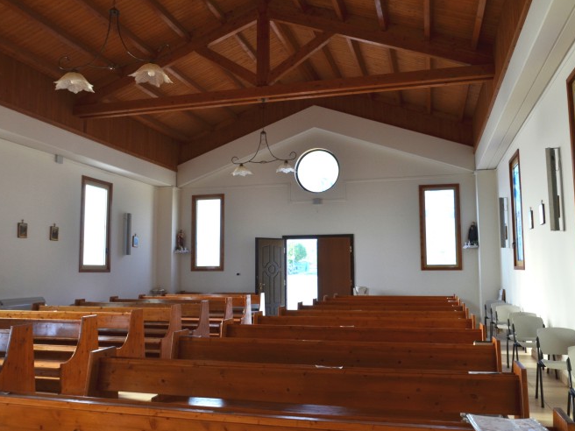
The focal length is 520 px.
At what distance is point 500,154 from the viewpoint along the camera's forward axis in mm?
8517

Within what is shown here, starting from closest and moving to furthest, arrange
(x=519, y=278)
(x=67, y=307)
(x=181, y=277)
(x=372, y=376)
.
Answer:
(x=372, y=376) < (x=67, y=307) < (x=519, y=278) < (x=181, y=277)

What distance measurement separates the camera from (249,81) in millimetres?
7215

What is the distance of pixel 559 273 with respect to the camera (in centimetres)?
523

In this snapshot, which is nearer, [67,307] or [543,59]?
[543,59]

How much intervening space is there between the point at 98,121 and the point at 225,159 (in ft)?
9.49

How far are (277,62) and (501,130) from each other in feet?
13.6

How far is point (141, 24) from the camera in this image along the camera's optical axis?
7.16m

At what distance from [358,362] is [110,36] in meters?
5.89

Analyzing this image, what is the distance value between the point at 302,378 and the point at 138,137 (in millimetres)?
8363

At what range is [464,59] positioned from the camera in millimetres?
6573

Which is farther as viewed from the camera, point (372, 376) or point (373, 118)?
point (373, 118)

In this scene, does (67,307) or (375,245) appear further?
(375,245)

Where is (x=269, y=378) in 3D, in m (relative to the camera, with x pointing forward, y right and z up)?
(2.36, -0.08, -0.74)

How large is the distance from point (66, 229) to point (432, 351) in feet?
22.6

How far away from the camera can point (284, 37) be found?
8.29 meters

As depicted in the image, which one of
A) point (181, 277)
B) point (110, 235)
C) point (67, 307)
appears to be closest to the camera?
point (67, 307)

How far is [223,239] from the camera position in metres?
11.0

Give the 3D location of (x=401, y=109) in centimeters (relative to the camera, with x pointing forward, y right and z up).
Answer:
(1001, 218, 203)

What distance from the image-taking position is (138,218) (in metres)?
10.4

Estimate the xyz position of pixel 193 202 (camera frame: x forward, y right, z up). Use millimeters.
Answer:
(11239, -2043, 275)

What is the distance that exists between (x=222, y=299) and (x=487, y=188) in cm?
544

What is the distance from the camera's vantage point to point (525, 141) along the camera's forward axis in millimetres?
6734
